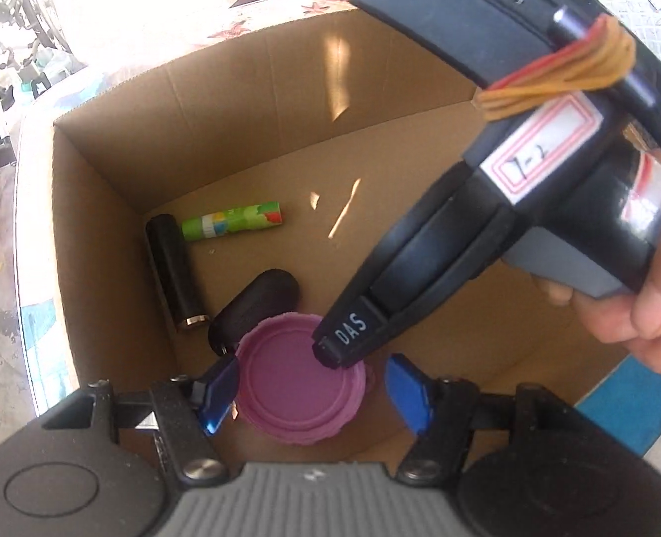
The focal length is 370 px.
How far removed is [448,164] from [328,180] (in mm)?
96

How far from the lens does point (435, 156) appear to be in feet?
0.894

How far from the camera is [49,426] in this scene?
0.203 ft

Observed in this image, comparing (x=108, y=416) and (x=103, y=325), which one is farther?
(x=103, y=325)

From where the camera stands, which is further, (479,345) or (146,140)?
(479,345)

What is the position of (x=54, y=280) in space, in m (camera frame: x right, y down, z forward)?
(-0.100, 0.004, 0.108)

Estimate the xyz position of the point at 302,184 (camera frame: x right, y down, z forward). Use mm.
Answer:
(-19, -60, 259)

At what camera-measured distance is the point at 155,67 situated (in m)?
0.158

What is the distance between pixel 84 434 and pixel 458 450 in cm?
7.8

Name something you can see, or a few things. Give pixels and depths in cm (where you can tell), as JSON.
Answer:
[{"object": "lid", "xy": [300, 398], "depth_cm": 14.6}, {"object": "cardboard box", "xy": [111, 175], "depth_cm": 20.0}, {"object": "black cylinder", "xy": [176, 274], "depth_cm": 21.5}, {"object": "green glue stick", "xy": [233, 223], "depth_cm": 23.2}, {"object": "black key fob", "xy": [255, 311]}]

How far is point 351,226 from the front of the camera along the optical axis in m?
0.249

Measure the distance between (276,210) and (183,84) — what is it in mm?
99

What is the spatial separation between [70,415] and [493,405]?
10.8 cm

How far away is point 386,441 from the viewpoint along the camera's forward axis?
0.650 feet

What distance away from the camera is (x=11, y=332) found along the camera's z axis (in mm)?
676

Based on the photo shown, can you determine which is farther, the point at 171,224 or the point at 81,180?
the point at 171,224

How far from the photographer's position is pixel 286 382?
0.148 m

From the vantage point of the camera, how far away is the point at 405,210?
257 millimetres
